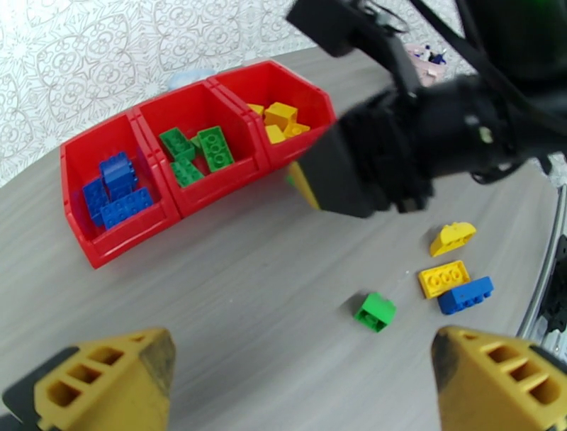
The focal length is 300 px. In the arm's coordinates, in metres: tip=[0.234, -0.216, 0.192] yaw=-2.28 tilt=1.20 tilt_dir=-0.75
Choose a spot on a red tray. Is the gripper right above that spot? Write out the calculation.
Red tray: at (117, 135)
Going straight down, the gripper lands at: (280, 393)
Gap right in the image ≈ -0.242 m
Gap up in the image ≈ 0.280 m
Image right, in the arm's axes = (cos(yaw), sin(yaw)) = (cos(-2.28), sin(-2.28)) = (-0.651, -0.759)
Image up, in the arm's axes = (-sin(yaw), cos(yaw)) = (0.759, -0.651)
Move = gap right × image right + gap up × image up = -0.242 × (-0.651, -0.759) + 0.280 × (0.759, -0.651) = (0.370, 0.001) m
Goal = tip + move = (0.234, -0.216) + (0.370, 0.001) = (0.604, -0.215) m
Length of the move = √(0.370² + 0.001²) = 0.370 m
Lined up (within 0.02 m)? 0.370 ≥ 0.02, so no
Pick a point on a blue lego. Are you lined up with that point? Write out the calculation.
Blue lego: at (471, 293)
Going straight down, the gripper lands at: (280, 393)
Gap right in the image ≈ 0.205 m
Gap up in the image ≈ 0.082 m
Image right, in the arm's axes = (cos(yaw), sin(yaw)) = (cos(-2.28), sin(-2.28)) = (-0.651, -0.759)
Image up, in the arm's axes = (-sin(yaw), cos(yaw)) = (0.759, -0.651)
Move = gap right × image right + gap up × image up = 0.205 × (-0.651, -0.759) + 0.082 × (0.759, -0.651) = (-0.071, -0.209) m
Goal = tip + move = (0.234, -0.216) + (-0.071, -0.209) = (0.163, -0.425) m
Length of the move = √((-0.071)² + (-0.209)²) = 0.221 m
Lined up (within 0.02 m)? 0.221 ≥ 0.02, so no
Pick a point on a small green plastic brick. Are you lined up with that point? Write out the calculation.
Small green plastic brick: at (376, 313)
Going straight down, the gripper lands at: (280, 393)
Gap right in the image ≈ 0.087 m
Gap up in the image ≈ 0.071 m
Image right, in the arm's axes = (cos(yaw), sin(yaw)) = (cos(-2.28), sin(-2.28)) = (-0.651, -0.759)
Image up, in the arm's axes = (-sin(yaw), cos(yaw)) = (0.759, -0.651)
Move = gap right × image right + gap up × image up = 0.087 × (-0.651, -0.759) + 0.071 × (0.759, -0.651) = (-0.003, -0.112) m
Goal = tip + move = (0.234, -0.216) + (-0.003, -0.112) = (0.231, -0.328) m
Length of the move = √((-0.003)² + (-0.112)²) = 0.112 m
Lined up (within 0.02 m)? 0.112 ≥ 0.02, so no
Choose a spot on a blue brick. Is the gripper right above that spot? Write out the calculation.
Blue brick: at (128, 205)
Going straight down, the gripper lands at: (280, 393)
Gap right in the image ≈ -0.177 m
Gap up in the image ≈ 0.170 m
Image right, in the arm's axes = (cos(yaw), sin(yaw)) = (cos(-2.28), sin(-2.28)) = (-0.651, -0.759)
Image up, in the arm's axes = (-sin(yaw), cos(yaw)) = (0.759, -0.651)
Move = gap right × image right + gap up × image up = -0.177 × (-0.651, -0.759) + 0.170 × (0.759, -0.651) = (0.244, 0.024) m
Goal = tip + move = (0.234, -0.216) + (0.244, 0.024) = (0.478, -0.192) m
Length of the move = √(0.244² + 0.024²) = 0.245 m
Lined up (within 0.02 m)? 0.245 ≥ 0.02, so no
